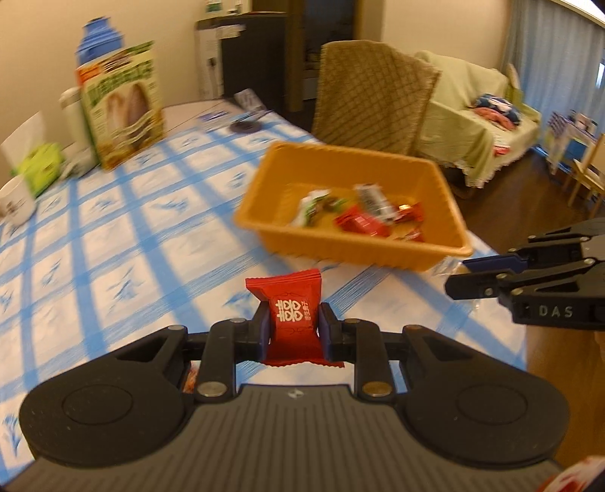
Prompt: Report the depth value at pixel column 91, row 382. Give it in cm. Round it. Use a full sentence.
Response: In camera coordinates, pixel column 91, row 382 has a depth of 5 cm.

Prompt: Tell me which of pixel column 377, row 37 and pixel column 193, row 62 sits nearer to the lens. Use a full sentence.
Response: Depth-wise, of pixel column 377, row 37 and pixel column 193, row 62, the nearer is pixel column 193, row 62.

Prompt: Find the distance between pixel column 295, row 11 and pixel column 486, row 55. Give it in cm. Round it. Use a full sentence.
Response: The estimated distance from pixel column 486, row 55 to pixel column 295, row 11 is 234 cm.

